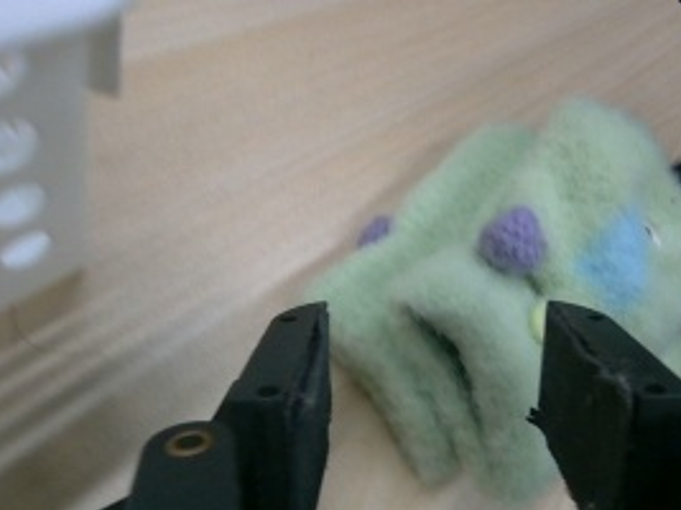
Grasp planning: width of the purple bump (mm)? ~15 mm.
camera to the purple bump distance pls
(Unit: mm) ~130 mm.
